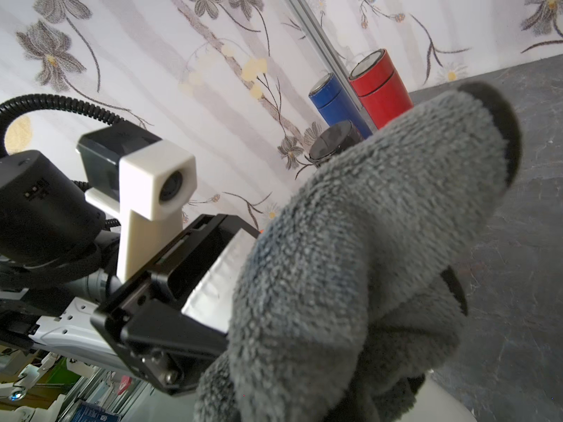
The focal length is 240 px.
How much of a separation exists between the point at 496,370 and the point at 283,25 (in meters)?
0.83

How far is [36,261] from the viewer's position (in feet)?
0.58

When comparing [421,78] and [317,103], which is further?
[421,78]

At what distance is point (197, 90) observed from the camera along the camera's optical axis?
64.0cm

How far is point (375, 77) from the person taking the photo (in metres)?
0.32

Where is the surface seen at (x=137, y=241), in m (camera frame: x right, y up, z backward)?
(-0.081, -0.016, -0.140)

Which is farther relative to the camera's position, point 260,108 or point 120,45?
point 260,108

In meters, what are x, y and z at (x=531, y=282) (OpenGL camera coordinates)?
(0.272, -0.073, -0.243)

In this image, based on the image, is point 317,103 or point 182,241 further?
point 317,103

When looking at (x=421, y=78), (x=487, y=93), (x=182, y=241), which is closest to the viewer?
(x=487, y=93)

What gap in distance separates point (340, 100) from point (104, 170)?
415 mm

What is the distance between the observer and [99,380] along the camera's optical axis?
2.861 ft

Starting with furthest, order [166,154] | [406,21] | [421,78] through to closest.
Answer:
[421,78] > [406,21] > [166,154]

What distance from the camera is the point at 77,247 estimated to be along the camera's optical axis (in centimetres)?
18.8

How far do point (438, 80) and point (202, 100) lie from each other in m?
0.62

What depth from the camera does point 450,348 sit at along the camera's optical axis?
7.1 cm

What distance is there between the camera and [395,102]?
1.126 ft

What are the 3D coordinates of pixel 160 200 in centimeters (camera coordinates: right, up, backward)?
(-5.9, 0.5, -12.1)

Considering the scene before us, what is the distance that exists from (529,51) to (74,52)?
0.94 metres

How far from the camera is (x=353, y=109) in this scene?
1.495 feet

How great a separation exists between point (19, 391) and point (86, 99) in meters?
0.96

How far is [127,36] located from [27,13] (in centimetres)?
16.6

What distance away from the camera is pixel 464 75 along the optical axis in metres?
0.53
